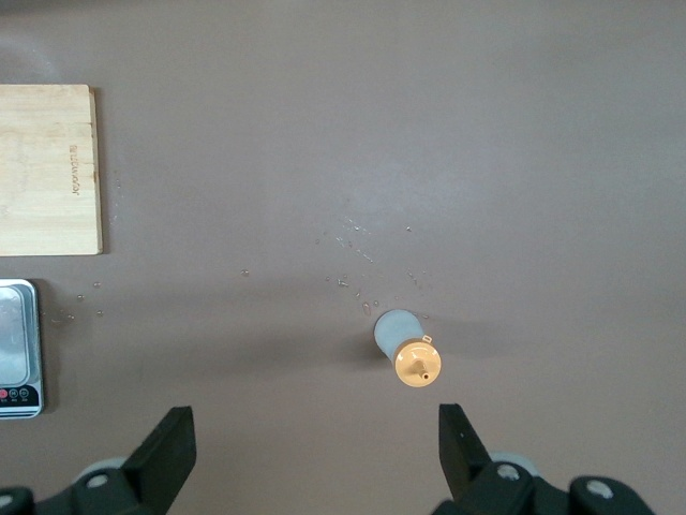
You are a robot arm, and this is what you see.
Relative to the camera, the surface at <124, 29> sits at a depth of 0.59 meters.
The picture puts the surface at <447, 114> at a depth of 0.61 meters.
From where the picture was taken, the surface at <6, 335> is about 0.58 meters away.
Relative to the camera, the surface at <402, 109> sits at a depth of 0.61 meters.
The surface at <558, 131> is at a depth of 0.62 meters.
The estimated depth of the surface at <520, 146> from the camera is 0.62 meters.
